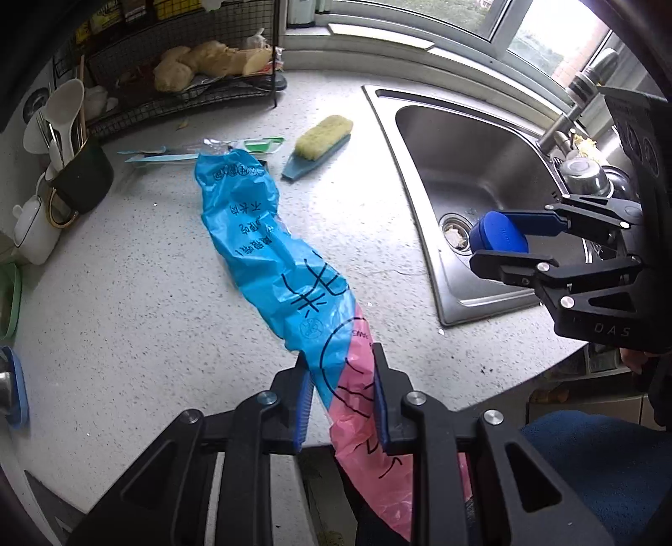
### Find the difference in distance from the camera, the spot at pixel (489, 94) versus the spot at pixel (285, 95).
9.9 cm.

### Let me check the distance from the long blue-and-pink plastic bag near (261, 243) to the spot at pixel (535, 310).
31.9 cm.

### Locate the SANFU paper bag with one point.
No SANFU paper bag visible.

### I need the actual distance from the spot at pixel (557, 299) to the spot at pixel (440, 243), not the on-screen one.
17.6 cm.

